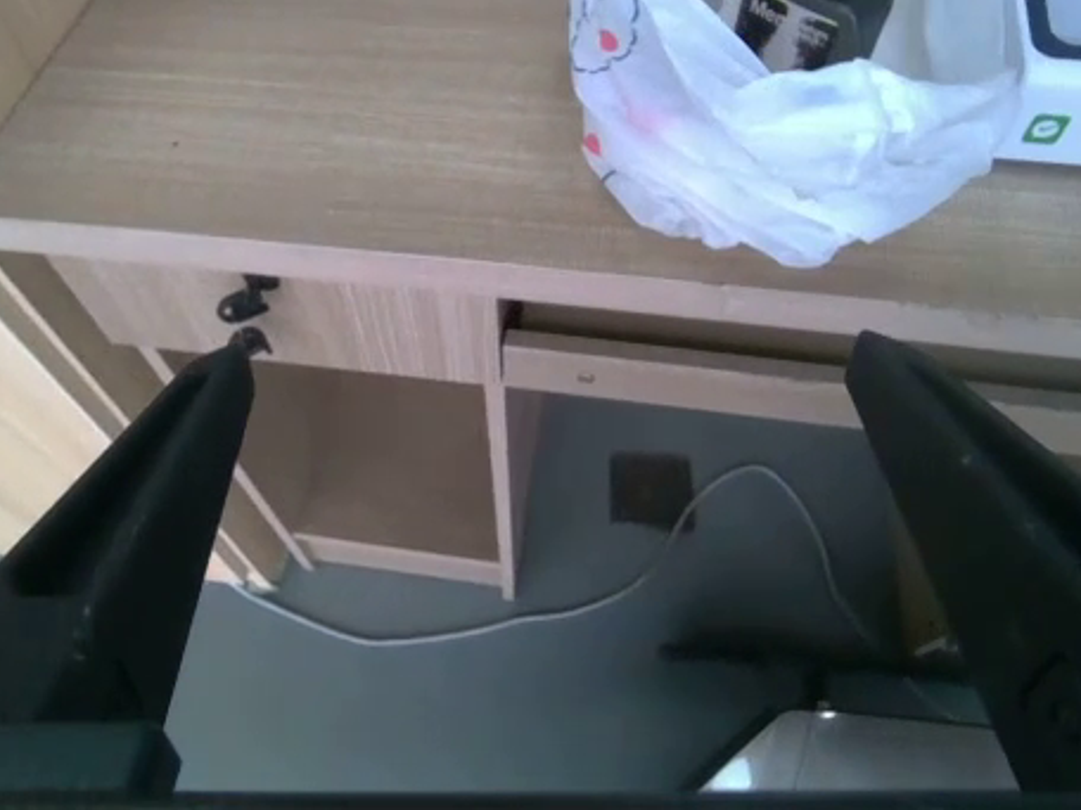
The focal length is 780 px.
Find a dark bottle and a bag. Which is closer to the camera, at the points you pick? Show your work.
Dark bottle: pixel (814, 13), depth ≈ 36.1 cm
Bag: pixel (792, 162), depth ≈ 29.3 cm
Comparison: 29.3 < 36.1
Answer: bag
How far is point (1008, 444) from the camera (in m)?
0.10
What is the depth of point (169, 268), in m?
0.48
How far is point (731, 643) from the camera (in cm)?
99.4
